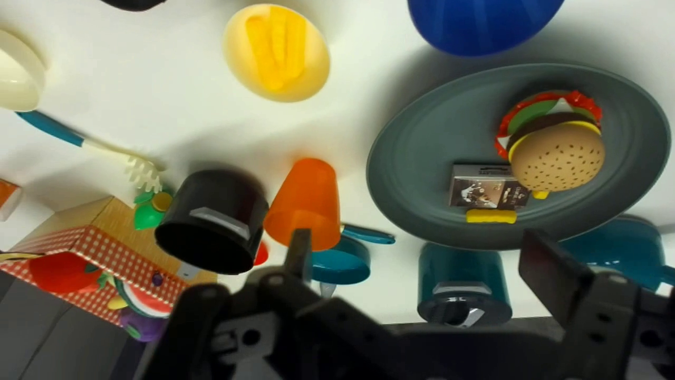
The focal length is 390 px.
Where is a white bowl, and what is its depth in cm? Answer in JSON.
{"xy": [21, 58], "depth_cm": 34.4}
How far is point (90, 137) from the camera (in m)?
0.446
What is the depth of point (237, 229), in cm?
42.0
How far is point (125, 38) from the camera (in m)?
0.335
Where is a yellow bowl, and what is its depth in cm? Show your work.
Position in the image: (316, 65)
Opposite edges: (223, 53), (328, 53)
Span in the image = 328 - 223 = 105 px
Real span ~ 8.2 cm
Depth = focal length * real span / span in the image = 390 * 8.2 / 105 = 30.5 cm
